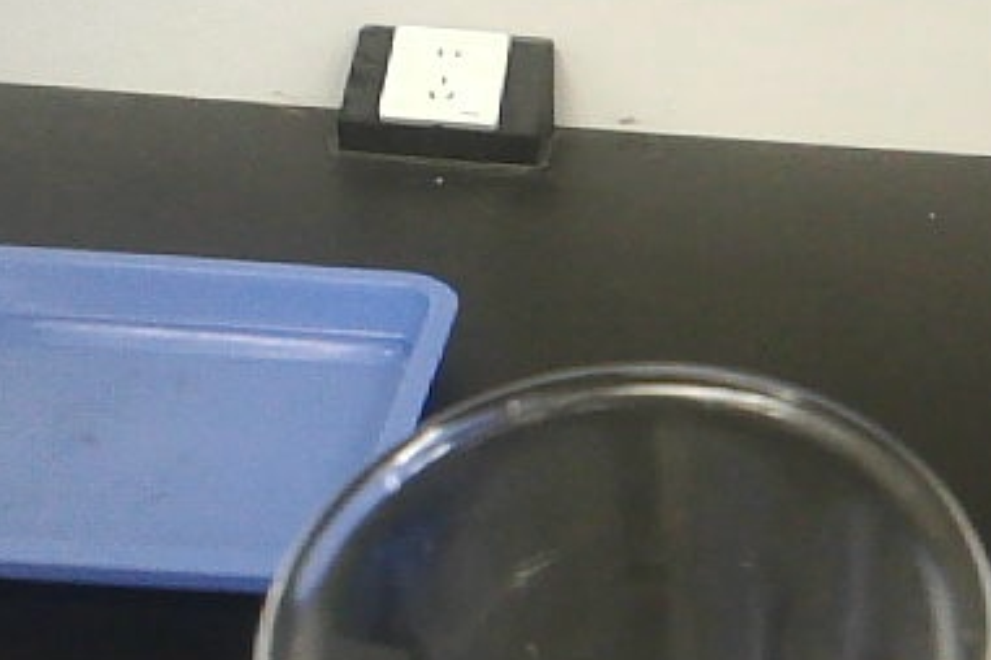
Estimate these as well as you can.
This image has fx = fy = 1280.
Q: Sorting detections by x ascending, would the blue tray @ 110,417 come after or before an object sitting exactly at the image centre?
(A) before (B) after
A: (A) before
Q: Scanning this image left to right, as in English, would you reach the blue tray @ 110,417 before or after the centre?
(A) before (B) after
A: (A) before
